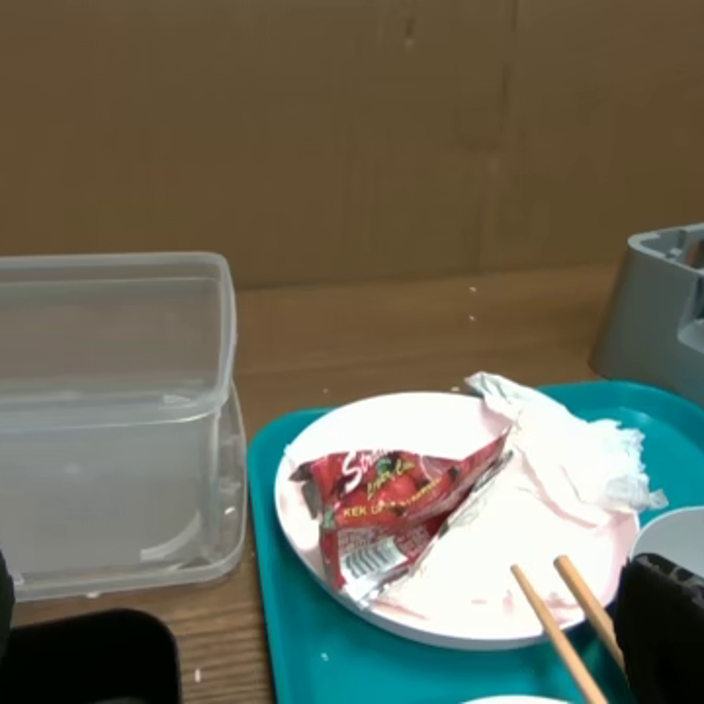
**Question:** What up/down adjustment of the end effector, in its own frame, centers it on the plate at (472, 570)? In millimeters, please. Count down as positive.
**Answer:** 160

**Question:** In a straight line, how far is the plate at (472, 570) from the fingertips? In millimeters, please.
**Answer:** 241

